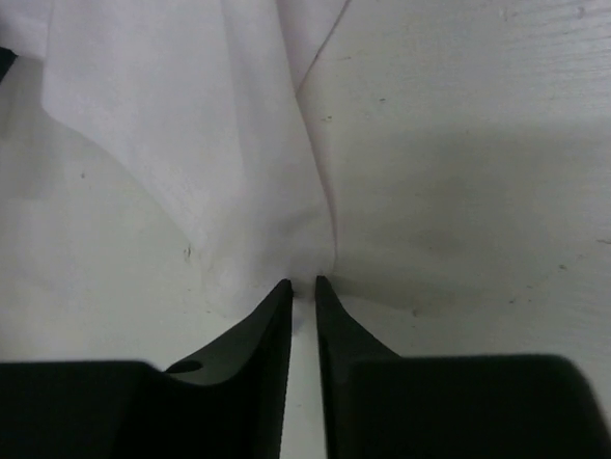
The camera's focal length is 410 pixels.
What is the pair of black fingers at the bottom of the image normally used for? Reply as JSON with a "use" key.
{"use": "gripping and picking up objects"}
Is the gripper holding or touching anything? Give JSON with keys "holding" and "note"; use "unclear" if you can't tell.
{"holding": "unclear", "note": "the fingers are slightly apart right at the end of the fabric, but contact can't be confirmed"}
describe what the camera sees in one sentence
A dim wrist-camera view of two black gripper fingers at the tip of a pale, light-coloured cloth lying on a scuffed whitish surface, with a bit of something dark at the left edge.
Which of the point at [220, 351] and the point at [181, 116] is the camera farther from?
point at [181, 116]
What is the distance between the camera and the point at [273, 352], in inches? Just the number.
3.8
